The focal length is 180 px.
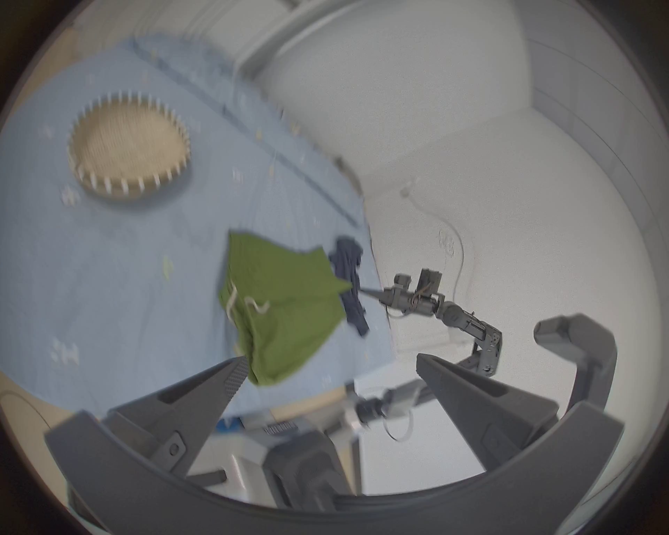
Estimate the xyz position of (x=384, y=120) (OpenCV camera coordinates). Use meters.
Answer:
(0.496, -1.436, 1.423)

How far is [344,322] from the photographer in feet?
2.36

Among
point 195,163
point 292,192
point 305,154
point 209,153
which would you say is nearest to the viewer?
point 195,163

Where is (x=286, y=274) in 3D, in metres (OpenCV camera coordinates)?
(-0.133, 0.018, 0.496)

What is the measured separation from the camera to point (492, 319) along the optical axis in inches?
33.85

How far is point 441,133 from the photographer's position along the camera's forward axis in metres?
1.51

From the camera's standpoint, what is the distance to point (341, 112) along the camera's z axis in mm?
1341

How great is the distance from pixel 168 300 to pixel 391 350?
113.0cm

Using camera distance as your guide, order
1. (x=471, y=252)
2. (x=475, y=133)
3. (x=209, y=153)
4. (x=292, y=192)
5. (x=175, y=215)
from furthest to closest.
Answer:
(x=475, y=133) > (x=471, y=252) > (x=292, y=192) > (x=209, y=153) > (x=175, y=215)

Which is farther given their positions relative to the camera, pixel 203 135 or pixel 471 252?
pixel 471 252

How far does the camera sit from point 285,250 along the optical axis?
1.826ft

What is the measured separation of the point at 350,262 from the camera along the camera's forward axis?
88.2 centimetres

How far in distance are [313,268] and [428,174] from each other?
1.56 m

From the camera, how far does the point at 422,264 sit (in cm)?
123.2

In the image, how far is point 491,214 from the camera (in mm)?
1037

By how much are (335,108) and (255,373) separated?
1.93 meters

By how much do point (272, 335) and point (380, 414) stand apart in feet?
1.37

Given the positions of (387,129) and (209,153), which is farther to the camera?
(387,129)

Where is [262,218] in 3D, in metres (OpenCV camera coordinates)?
(-0.224, -0.155, 0.539)

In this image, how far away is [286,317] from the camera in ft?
1.48

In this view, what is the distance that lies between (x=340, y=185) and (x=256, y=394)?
3.984ft

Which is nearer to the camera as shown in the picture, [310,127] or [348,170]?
[310,127]

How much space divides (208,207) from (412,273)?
1.25m
